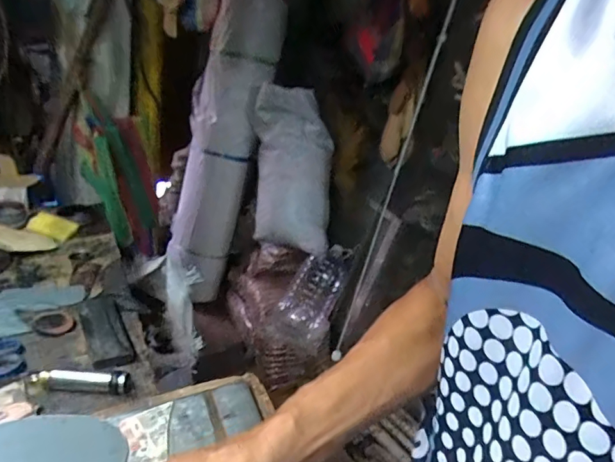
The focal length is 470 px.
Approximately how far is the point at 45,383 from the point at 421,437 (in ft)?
1.449

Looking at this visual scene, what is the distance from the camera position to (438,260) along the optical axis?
415 millimetres

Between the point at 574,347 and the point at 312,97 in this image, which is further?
the point at 312,97

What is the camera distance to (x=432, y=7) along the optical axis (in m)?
1.630

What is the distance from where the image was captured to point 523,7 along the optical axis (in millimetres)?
256

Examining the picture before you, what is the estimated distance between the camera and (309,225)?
2.059 meters

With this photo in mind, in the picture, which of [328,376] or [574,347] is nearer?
[574,347]

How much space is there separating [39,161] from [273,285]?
102.5 centimetres

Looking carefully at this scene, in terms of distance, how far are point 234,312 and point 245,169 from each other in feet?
2.169

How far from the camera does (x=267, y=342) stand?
1714mm

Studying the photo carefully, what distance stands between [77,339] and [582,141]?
25.76 inches

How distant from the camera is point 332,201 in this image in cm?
209.4

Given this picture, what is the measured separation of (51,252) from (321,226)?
1321mm

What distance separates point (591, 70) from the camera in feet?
0.691

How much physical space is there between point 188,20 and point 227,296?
4.627 feet

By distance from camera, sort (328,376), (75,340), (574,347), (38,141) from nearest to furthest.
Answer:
(574,347)
(328,376)
(75,340)
(38,141)

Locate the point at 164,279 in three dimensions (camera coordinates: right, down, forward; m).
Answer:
(-0.354, 0.120, 1.162)

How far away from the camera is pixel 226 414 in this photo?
0.520m

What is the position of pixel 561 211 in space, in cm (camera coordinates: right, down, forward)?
(12.1, -0.9, 22.3)

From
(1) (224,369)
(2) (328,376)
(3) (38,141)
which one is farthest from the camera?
(1) (224,369)

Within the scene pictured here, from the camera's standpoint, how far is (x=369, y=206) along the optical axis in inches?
86.53

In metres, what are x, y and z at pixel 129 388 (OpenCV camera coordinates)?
(-0.219, 0.194, 0.578)
